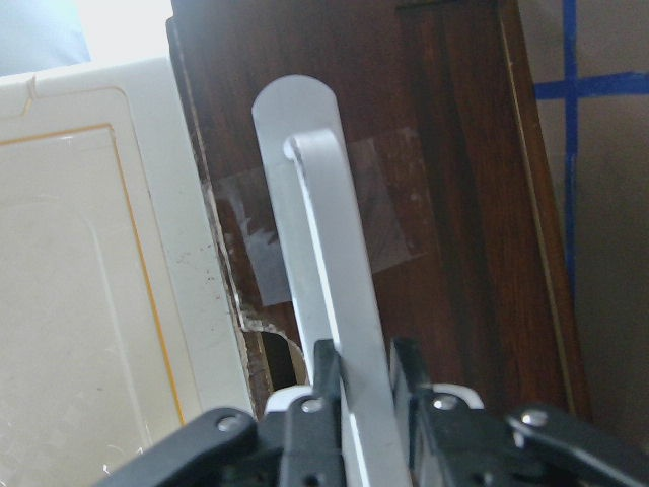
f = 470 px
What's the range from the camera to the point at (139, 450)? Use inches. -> About 10.5 inches.
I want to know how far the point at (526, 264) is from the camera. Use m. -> It's roughly 0.291 meters from the lens.
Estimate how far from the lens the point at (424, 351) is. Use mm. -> Roughly 283 millimeters.
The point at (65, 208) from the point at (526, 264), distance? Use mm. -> Approximately 267 millimeters.
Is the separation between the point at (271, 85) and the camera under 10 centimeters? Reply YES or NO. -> NO
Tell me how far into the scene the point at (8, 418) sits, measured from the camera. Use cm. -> I'd say 25.5 centimeters.
